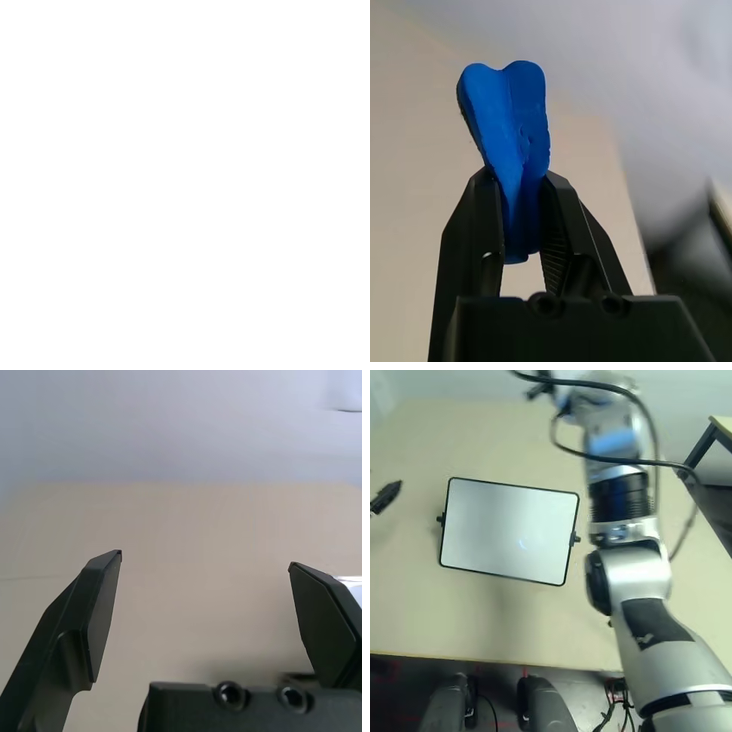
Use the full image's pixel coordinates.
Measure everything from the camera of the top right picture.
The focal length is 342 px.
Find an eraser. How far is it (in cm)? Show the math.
Location: (509, 135)
Opposite edges: (500, 70), (513, 263)
Apparent size = sqrt((513 - 500)^2 + (263 - 70)^2) = 193 px
Physical size ≈ 7.0 cm
Depth = focal length * physical size / apparent size = 342 * 7.0 / 193 = 12.4 cm
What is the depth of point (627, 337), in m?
0.060
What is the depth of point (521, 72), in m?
0.129
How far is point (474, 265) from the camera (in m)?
0.080
